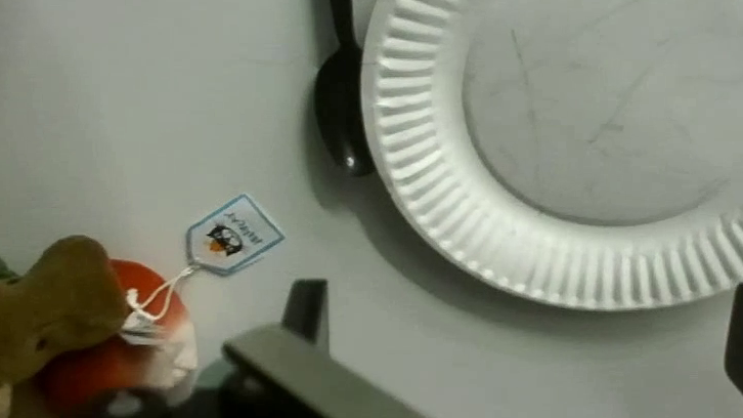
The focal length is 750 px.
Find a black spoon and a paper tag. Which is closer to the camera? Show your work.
Black spoon: at (339, 118), depth ≈ 33.6 cm
Paper tag: at (234, 236), depth ≈ 39.1 cm
Comparison: 33.6 < 39.1
Closer: black spoon
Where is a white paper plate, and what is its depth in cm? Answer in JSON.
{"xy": [644, 43], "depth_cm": 31.6}
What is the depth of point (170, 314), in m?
0.377
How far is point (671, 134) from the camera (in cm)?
33.5
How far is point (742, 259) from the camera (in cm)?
34.9
